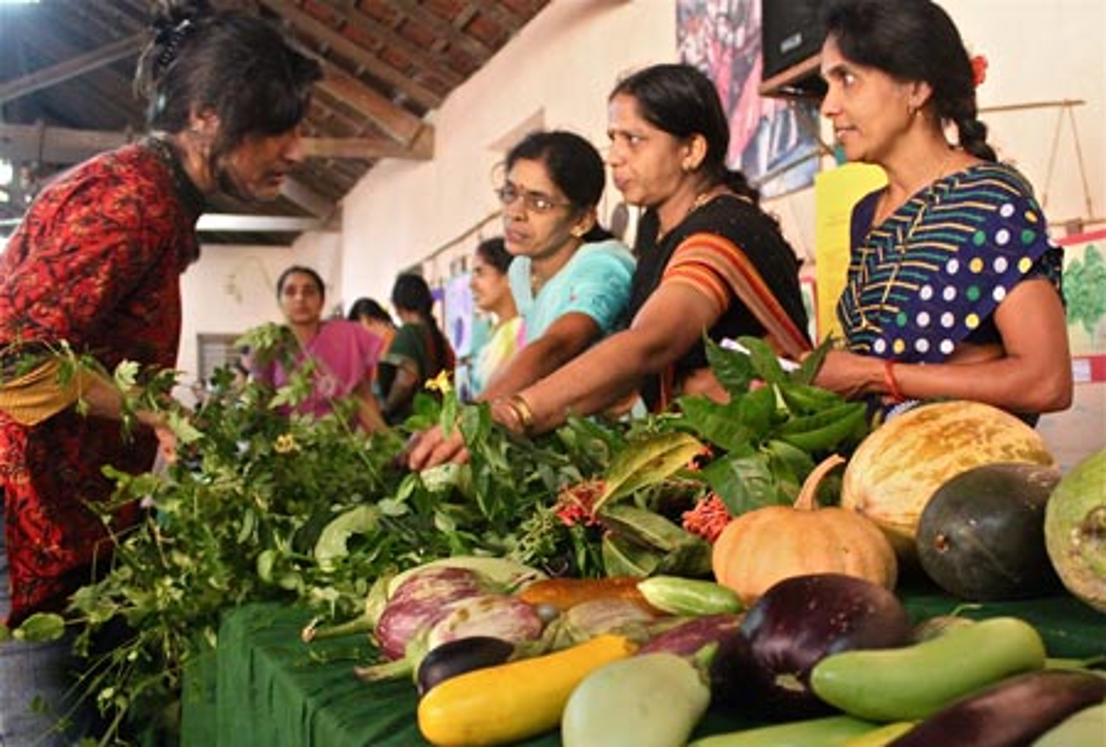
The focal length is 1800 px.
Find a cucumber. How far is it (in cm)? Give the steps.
Pixel: (927, 669)
Endpoints: (819, 696), (1043, 642)
Apparent size = sqrt((1043 - 819)^2 + (696 - 642)^2) = 230 px
Real size: about 18.2 cm
Distance from the camera = focal length * real size / apparent size = 1800 * 18.2 / 230 = 142.4 cm
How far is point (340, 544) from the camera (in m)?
2.507
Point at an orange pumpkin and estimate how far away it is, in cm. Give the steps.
Pixel: (800, 544)
Endpoints: (713, 554), (883, 536)
Apparent size = sqrt((883 - 713)^2 + (554 - 536)^2) = 171 px
Real size: about 17.4 cm
Distance from the camera = focal length * real size / apparent size = 1800 * 17.4 / 171 = 183.2 cm
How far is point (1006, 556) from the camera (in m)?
1.774
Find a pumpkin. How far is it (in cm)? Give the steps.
Pixel: (930, 463)
Endpoints: (841, 504), (1016, 418)
Apparent size = sqrt((1016 - 841)^2 + (504 - 418)^2) = 195 px
Real size: about 21.5 cm
Distance from the camera = focal length * real size / apparent size = 1800 * 21.5 / 195 = 198.5 cm
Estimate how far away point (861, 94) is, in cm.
291.4
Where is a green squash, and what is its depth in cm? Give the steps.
Pixel: (989, 534)
Endpoints: (954, 595), (1028, 465)
Apparent size = sqrt((1028 - 954)^2 + (595 - 465)^2) = 150 px
Real size: about 15.0 cm
Distance from the camera = focal length * real size / apparent size = 1800 * 15.0 / 150 = 180.0 cm
